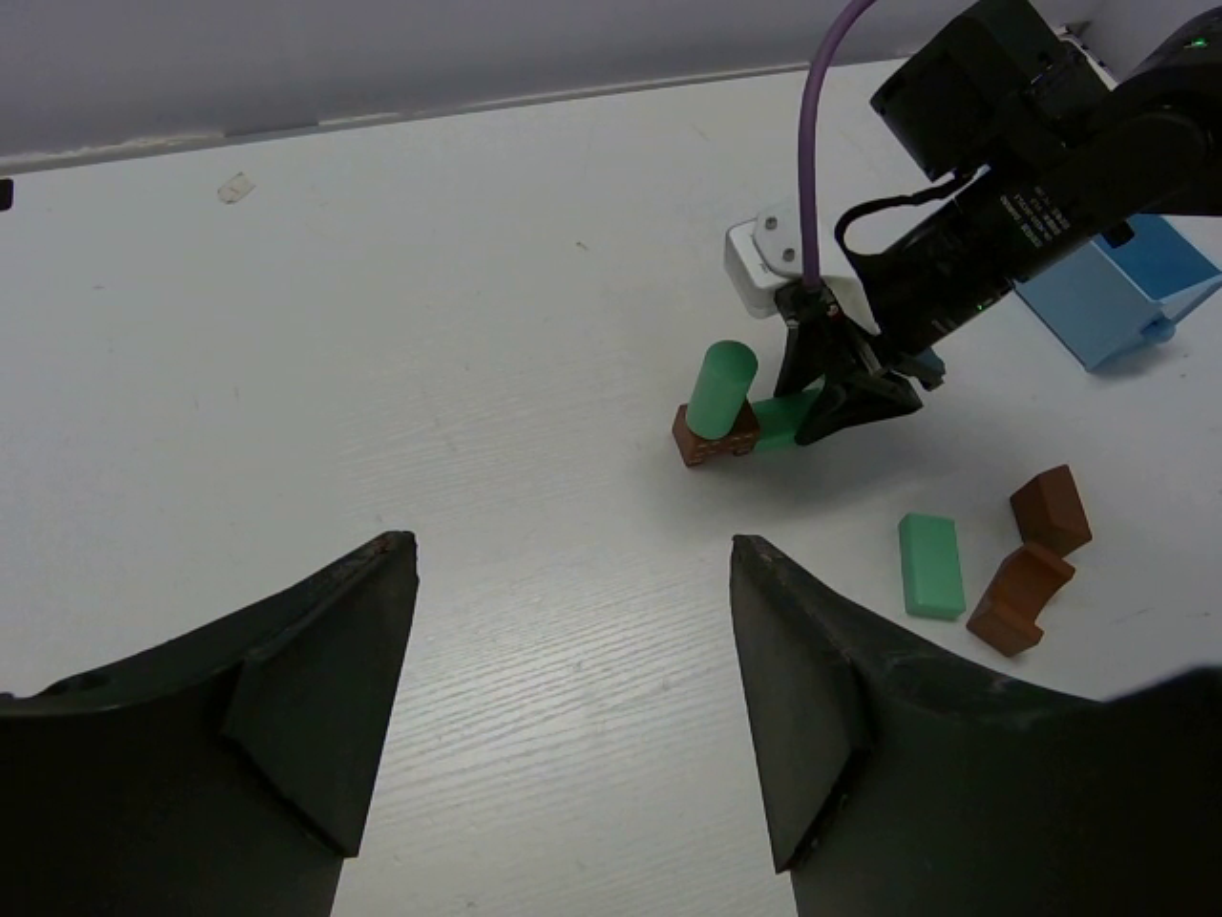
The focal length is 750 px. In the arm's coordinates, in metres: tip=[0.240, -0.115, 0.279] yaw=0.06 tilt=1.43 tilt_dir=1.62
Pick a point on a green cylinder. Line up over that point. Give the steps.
Green cylinder: at (728, 373)
Going straight down, the gripper lands at: (526, 771)
Offset right in the picture ≈ 0.094 m
Offset up in the picture ≈ 0.189 m
Picture right, in the arm's axes = (cos(yaw), sin(yaw)) = (cos(0.06), sin(0.06)) = (0.998, 0.060)
Picture up, in the arm's axes = (-sin(yaw), cos(yaw)) = (-0.060, 0.998)
Move = offset right · picture right + offset up · picture up = 0.094 · (0.998, 0.060) + 0.189 · (-0.060, 0.998) = (0.082, 0.194) m
Target = tip + move = (0.240, -0.115) + (0.082, 0.194) = (0.322, 0.079) m
Distance to move = √(0.082² + 0.194²) = 0.211 m
Lined up before moving (within 0.02 m)? 0.211 ≥ 0.02, so no
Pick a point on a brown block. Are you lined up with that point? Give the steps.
Brown block: at (1051, 511)
Going straight down, the gripper lands at: (526, 771)
Offset right in the picture ≈ 0.304 m
Offset up in the picture ≈ 0.147 m
Picture right, in the arm's axes = (cos(yaw), sin(yaw)) = (cos(0.06), sin(0.06)) = (0.998, 0.060)
Picture up, in the arm's axes = (-sin(yaw), cos(yaw)) = (-0.060, 0.998)
Move = offset right · picture right + offset up · picture up = 0.304 · (0.998, 0.060) + 0.147 · (-0.060, 0.998) = (0.295, 0.165) m
Target = tip + move = (0.240, -0.115) + (0.295, 0.165) = (0.535, 0.050) m
Distance to move = √(0.295² + 0.165²) = 0.338 m
Lined up (within 0.02 m)? 0.338 ≥ 0.02, so no
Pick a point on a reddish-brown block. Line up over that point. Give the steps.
Reddish-brown block: at (1033, 574)
Going straight down, the gripper lands at: (526, 771)
Offset right in the picture ≈ 0.288 m
Offset up in the picture ≈ 0.110 m
Picture right, in the arm's axes = (cos(yaw), sin(yaw)) = (cos(0.06), sin(0.06)) = (0.998, 0.060)
Picture up, in the arm's axes = (-sin(yaw), cos(yaw)) = (-0.060, 0.998)
Move = offset right · picture right + offset up · picture up = 0.288 · (0.998, 0.060) + 0.110 · (-0.060, 0.998) = (0.281, 0.127) m
Target = tip + move = (0.240, -0.115) + (0.281, 0.127) = (0.521, 0.012) m
Distance to move = √(0.281² + 0.127²) = 0.308 m
Lined up before moving (within 0.02 m)? 0.308 ≥ 0.02, so no
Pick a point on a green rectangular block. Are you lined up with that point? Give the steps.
Green rectangular block: at (927, 535)
Going straight down, the gripper lands at: (526, 771)
Offset right in the picture ≈ 0.233 m
Offset up in the picture ≈ 0.136 m
Picture right, in the arm's axes = (cos(yaw), sin(yaw)) = (cos(0.06), sin(0.06)) = (0.998, 0.060)
Picture up, in the arm's axes = (-sin(yaw), cos(yaw)) = (-0.060, 0.998)
Move = offset right · picture right + offset up · picture up = 0.233 · (0.998, 0.060) + 0.136 · (-0.060, 0.998) = (0.224, 0.150) m
Target = tip + move = (0.240, -0.115) + (0.224, 0.150) = (0.464, 0.035) m
Distance to move = √(0.224² + 0.150²) = 0.270 m
Lined up (within 0.02 m)? 0.270 ≥ 0.02, so no
